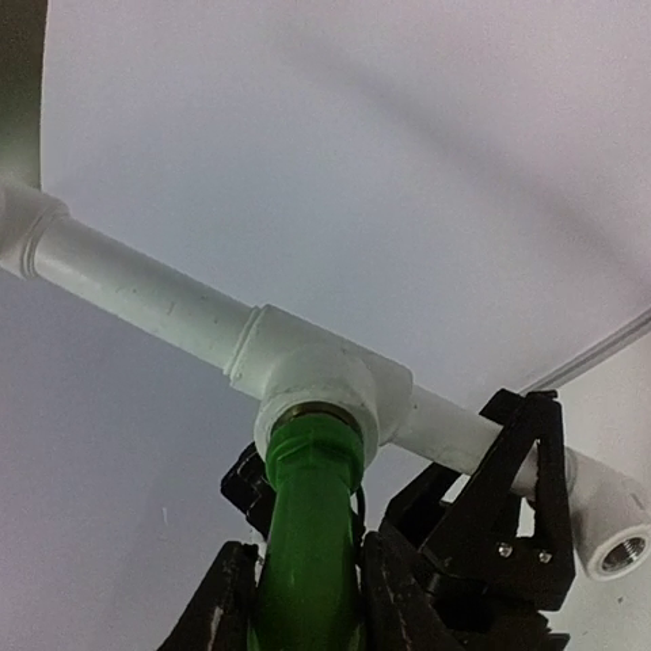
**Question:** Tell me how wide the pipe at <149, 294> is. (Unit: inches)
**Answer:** 0.9

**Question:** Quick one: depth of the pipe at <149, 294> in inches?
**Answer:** 6.1

